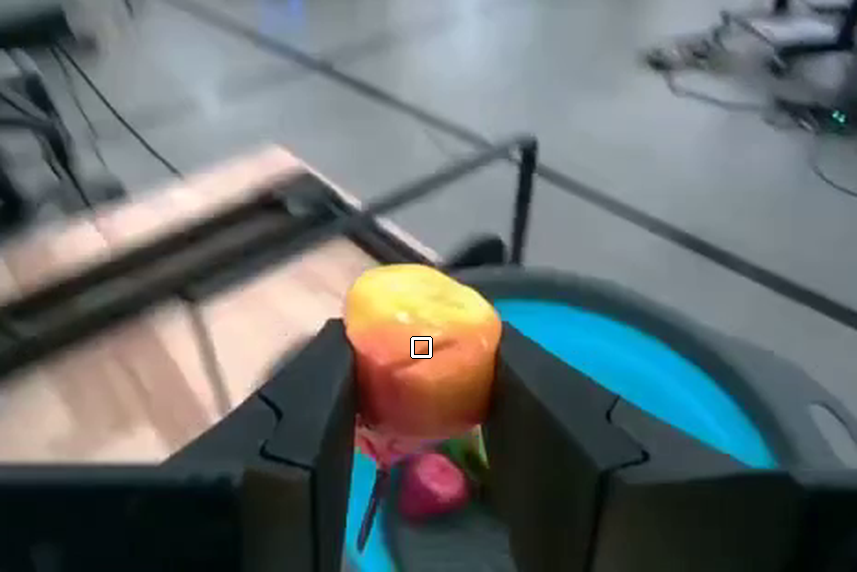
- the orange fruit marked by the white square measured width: 22 millimeters
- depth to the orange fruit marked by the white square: 90 millimeters
